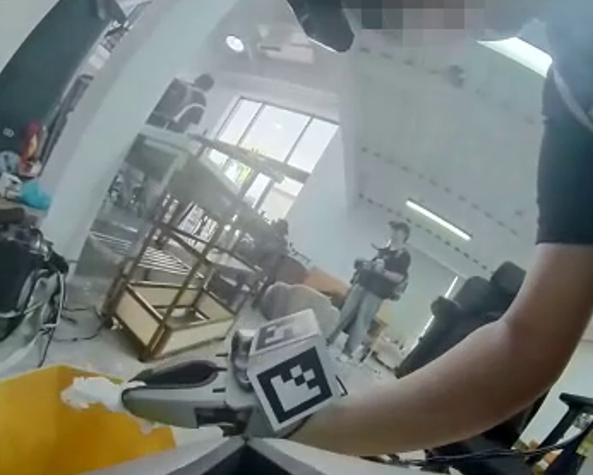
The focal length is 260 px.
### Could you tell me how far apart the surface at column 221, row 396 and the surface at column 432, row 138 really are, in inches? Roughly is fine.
146 inches.

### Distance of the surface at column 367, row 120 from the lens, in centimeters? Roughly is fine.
354 centimeters.

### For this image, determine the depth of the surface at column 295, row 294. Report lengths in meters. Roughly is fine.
2.50 meters.

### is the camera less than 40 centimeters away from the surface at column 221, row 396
Yes.

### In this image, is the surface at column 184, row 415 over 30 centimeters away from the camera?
No.

